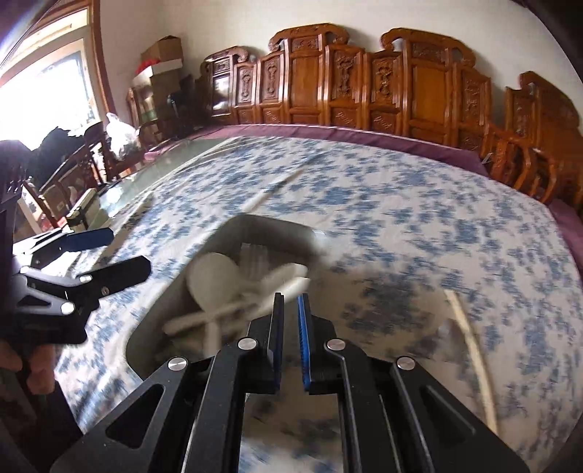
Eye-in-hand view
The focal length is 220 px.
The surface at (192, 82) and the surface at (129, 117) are 24.9 inches apart.
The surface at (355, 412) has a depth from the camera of 1.8 inches.
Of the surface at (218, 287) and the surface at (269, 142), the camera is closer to the surface at (218, 287).
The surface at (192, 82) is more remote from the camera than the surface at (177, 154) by 28.3 inches.
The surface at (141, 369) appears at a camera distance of 5.6 inches.
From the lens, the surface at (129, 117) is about 52.7 inches away.
